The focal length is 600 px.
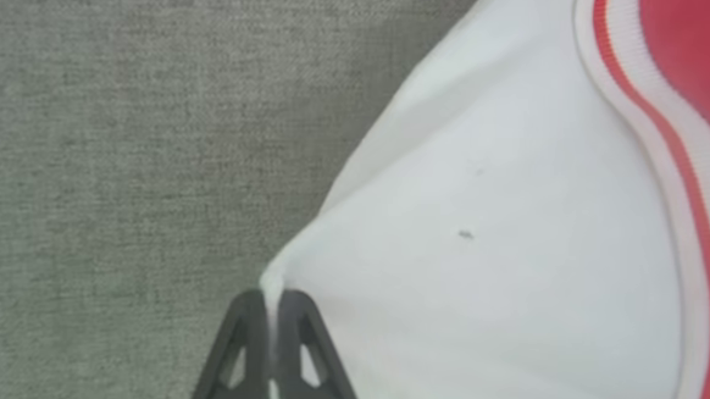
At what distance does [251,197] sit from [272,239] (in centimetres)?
1.1

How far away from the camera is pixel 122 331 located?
128 mm

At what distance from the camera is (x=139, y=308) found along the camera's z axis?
5.08 inches

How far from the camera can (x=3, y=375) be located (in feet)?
0.40

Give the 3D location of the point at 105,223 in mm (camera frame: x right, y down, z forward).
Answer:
(-54, 5, 126)

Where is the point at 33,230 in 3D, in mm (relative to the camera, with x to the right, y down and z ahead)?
(-69, 6, 121)

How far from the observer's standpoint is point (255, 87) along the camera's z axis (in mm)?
135

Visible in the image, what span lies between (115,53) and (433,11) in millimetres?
73

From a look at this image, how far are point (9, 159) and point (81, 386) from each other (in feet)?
0.17

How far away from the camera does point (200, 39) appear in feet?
0.43

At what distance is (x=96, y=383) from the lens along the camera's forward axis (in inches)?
5.01

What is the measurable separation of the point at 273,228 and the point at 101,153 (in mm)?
41

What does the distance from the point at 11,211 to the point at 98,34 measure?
0.04 m

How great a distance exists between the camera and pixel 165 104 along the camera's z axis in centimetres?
12.9

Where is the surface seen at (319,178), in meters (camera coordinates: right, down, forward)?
(-0.009, -0.005, 0.140)

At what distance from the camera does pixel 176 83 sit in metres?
0.13

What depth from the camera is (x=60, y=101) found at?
0.12 m

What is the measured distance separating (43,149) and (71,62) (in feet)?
0.06
